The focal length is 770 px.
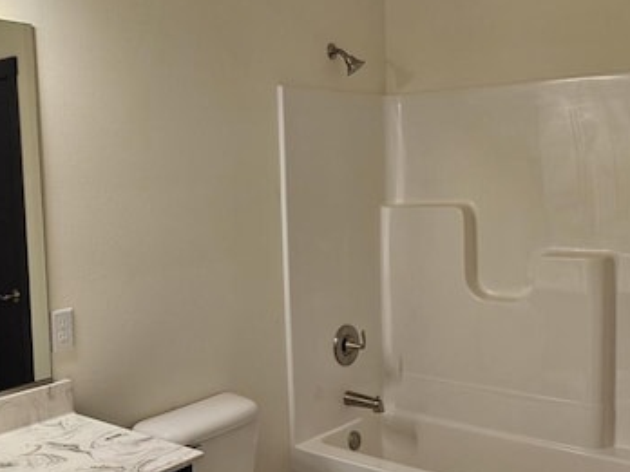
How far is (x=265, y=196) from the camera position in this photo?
2849 millimetres

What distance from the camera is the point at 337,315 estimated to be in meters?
3.18

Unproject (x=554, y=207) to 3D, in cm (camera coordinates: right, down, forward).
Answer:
(91, -11, 306)

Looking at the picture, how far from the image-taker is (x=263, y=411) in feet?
9.37

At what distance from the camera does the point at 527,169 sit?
311 centimetres

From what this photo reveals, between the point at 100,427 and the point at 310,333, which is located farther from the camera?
the point at 310,333

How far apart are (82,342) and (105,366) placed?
0.12 m

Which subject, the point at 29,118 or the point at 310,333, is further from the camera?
the point at 310,333

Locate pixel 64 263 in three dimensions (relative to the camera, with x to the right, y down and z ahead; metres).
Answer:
(-0.72, 0.08, 2.14)

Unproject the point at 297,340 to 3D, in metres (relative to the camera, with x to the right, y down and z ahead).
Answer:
(-0.07, 0.41, 2.98)

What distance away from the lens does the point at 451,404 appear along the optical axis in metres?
3.31

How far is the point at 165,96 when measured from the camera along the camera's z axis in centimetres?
244

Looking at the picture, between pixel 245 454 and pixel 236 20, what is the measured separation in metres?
1.48

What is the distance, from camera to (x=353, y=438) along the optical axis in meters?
3.20

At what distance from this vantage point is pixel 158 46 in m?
2.41

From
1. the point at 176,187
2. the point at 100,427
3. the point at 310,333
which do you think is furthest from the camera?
the point at 310,333

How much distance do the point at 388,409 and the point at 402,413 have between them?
7cm

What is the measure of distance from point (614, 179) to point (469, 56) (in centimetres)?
77

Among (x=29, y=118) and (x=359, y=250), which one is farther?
(x=359, y=250)

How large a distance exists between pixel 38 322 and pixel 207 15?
118 cm

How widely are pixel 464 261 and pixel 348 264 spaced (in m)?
0.47

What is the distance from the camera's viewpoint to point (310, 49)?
303 centimetres

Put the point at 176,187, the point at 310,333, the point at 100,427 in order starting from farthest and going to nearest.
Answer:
1. the point at 310,333
2. the point at 176,187
3. the point at 100,427
